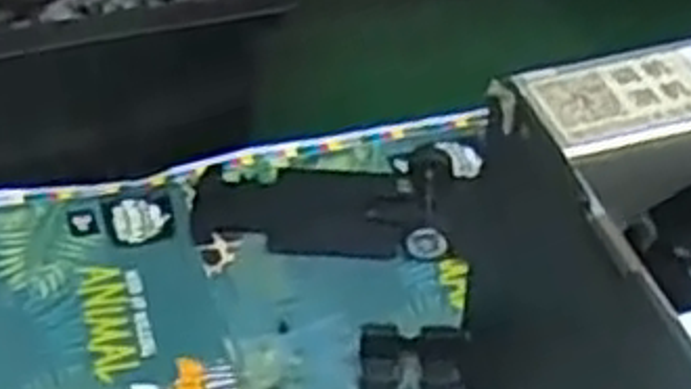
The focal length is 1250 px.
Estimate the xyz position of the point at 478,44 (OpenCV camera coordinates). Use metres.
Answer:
(0.074, -0.083, 0.696)

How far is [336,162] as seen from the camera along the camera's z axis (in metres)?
0.552

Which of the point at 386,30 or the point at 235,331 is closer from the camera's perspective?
the point at 235,331

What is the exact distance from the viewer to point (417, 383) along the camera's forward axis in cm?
46.4

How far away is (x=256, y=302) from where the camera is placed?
0.493 meters

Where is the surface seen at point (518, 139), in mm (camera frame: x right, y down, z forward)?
(49, -16, 357)

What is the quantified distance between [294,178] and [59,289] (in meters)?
0.114

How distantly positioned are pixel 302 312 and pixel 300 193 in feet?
0.218

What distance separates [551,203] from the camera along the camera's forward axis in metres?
0.345

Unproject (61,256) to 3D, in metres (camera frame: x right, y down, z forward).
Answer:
(-0.115, 0.025, 0.506)

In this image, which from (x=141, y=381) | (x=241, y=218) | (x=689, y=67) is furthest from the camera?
(x=241, y=218)

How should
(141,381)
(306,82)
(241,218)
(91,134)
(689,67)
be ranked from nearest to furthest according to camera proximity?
(689,67) → (141,381) → (241,218) → (91,134) → (306,82)

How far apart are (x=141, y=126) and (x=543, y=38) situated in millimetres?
240

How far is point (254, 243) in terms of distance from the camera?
20.28 inches

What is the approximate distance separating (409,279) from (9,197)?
0.175 metres

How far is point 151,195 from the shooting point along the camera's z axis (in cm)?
53.6

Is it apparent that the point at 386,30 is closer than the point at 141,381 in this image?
No

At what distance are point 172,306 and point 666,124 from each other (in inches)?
8.65

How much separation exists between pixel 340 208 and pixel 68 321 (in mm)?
123

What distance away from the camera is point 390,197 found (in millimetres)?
532

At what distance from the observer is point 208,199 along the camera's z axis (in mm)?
532

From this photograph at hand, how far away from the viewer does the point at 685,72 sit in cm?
36.4

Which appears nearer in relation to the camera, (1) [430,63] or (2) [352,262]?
(2) [352,262]
